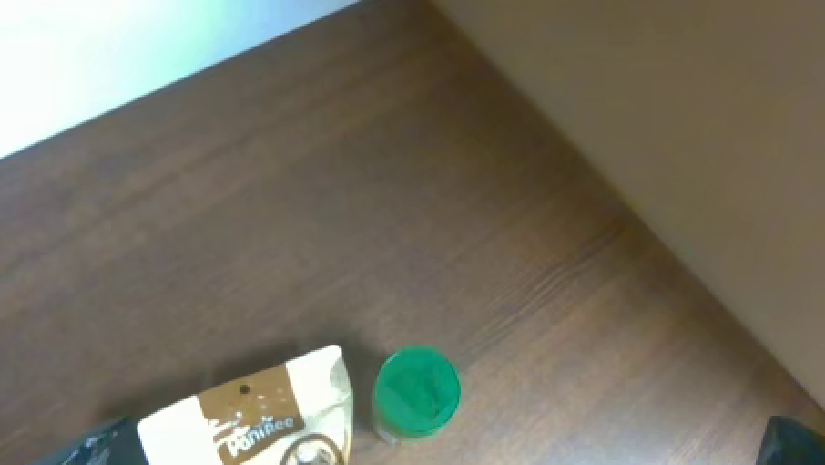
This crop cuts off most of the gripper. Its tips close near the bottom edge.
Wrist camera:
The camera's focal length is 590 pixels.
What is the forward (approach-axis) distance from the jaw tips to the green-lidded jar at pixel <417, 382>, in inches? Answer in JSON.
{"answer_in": 11.5}
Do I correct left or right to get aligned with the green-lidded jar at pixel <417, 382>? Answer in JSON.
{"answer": "left"}
